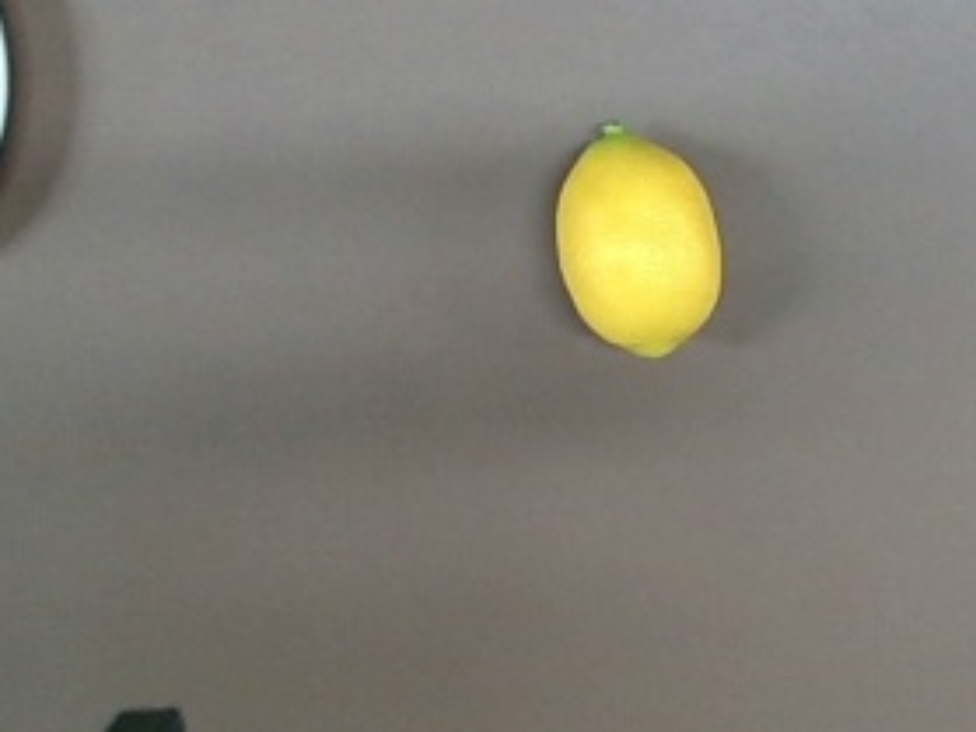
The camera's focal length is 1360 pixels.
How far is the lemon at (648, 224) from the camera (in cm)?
53.1
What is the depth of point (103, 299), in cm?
59.2
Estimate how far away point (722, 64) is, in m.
0.56
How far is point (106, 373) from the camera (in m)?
0.60
